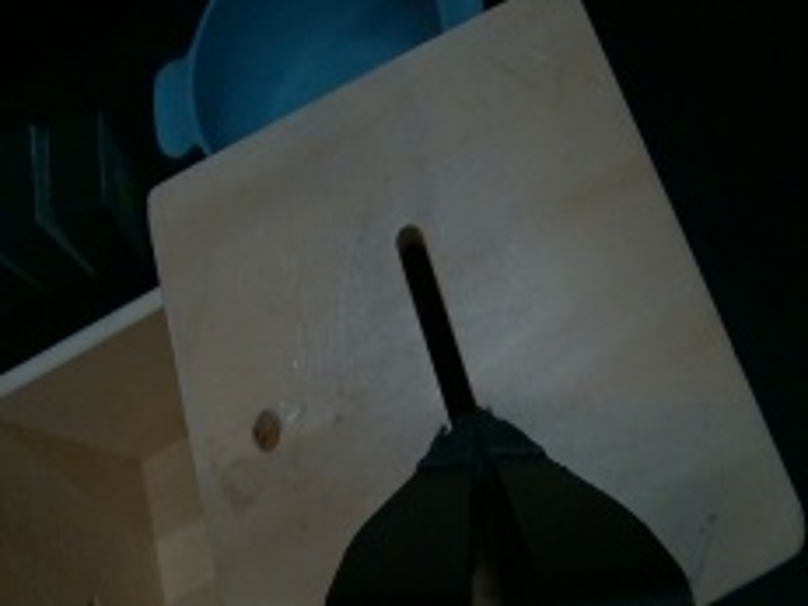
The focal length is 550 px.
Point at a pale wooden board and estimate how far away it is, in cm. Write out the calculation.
Position in the image: (578, 306)
Endpoints: (203, 499), (699, 280)
Apparent span = sqrt((699 - 203)^2 + (499 - 280)^2) = 542 px
Physical span: about 14.5 cm
Depth = focal length * physical span / apparent span = 550 * 14.5 / 542 = 14.7 cm
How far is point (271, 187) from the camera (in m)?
0.170
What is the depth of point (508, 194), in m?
0.162
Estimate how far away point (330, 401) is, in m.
0.155
